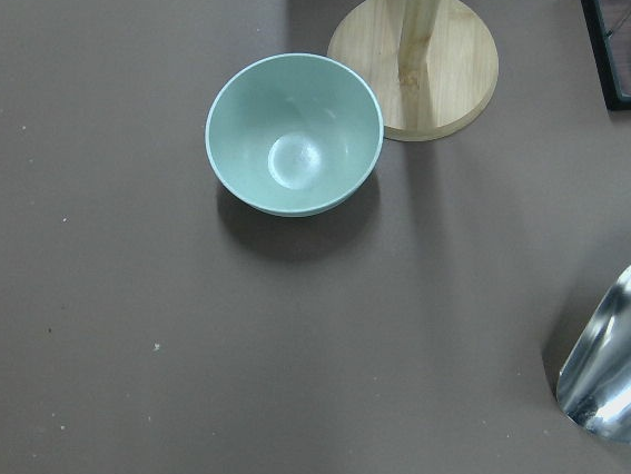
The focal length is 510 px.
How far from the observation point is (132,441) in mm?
383

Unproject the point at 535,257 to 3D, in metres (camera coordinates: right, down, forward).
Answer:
(0.173, 0.016, 0.405)

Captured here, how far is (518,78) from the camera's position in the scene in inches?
17.69

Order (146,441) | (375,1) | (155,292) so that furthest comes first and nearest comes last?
(375,1)
(155,292)
(146,441)

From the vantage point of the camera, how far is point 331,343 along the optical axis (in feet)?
1.297

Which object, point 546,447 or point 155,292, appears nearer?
point 546,447

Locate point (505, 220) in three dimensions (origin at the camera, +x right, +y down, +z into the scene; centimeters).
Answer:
(15.3, -1.3, 41.5)

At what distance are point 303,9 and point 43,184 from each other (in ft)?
0.926

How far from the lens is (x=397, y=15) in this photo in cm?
46.1

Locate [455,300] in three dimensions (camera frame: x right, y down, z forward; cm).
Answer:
(10.8, 4.9, 39.9)

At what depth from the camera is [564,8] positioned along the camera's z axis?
466 mm

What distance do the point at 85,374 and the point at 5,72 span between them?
29.4 cm

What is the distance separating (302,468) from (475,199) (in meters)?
0.247

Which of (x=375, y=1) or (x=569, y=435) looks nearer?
(x=569, y=435)

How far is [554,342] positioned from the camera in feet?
1.269

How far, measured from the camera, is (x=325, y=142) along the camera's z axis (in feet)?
1.406

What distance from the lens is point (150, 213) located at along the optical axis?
0.432 m

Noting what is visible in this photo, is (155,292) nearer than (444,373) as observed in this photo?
No

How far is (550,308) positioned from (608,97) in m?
0.192

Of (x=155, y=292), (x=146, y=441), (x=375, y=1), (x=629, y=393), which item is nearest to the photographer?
(x=629, y=393)

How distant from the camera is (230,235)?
42.3cm

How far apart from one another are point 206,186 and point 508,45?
295 millimetres

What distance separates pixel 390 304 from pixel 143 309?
0.642 feet
